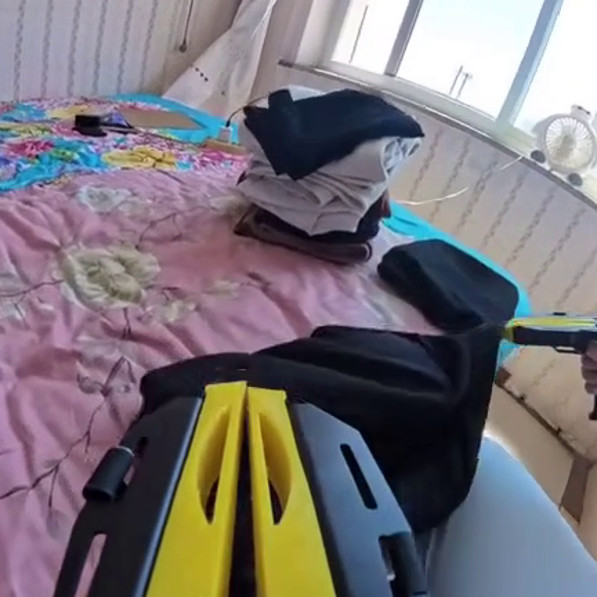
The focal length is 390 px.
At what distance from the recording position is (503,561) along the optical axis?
321mm

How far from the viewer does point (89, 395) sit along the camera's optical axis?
0.37m

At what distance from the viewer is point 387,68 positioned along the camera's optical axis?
1932 millimetres

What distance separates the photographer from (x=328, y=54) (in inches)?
81.06

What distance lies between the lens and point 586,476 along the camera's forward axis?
145.5 cm

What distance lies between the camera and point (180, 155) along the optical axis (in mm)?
1172

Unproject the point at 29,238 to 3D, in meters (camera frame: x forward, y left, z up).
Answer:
(0.574, 0.453, 0.125)

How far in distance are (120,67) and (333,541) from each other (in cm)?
231.5

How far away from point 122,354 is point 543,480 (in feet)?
5.57

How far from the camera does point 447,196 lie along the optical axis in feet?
5.66

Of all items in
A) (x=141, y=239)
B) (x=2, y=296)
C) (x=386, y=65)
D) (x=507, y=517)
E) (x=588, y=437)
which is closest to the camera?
(x=507, y=517)

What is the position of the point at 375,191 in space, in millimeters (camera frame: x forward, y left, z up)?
(699, -138, 195)

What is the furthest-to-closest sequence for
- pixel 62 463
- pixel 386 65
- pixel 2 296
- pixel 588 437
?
1. pixel 386 65
2. pixel 588 437
3. pixel 2 296
4. pixel 62 463

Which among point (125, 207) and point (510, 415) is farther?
point (510, 415)

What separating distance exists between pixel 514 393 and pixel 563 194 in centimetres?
94.5

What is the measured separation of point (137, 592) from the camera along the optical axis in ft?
0.17

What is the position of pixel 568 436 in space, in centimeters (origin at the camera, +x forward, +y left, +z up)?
(155.5, -132.5, -57.8)

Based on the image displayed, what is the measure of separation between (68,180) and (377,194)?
2.254ft

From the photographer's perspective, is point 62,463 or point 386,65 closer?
point 62,463

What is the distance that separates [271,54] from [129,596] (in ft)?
8.16

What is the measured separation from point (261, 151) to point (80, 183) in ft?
1.39

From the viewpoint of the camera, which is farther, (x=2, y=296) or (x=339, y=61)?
(x=339, y=61)

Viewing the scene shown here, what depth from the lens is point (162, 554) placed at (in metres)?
0.06
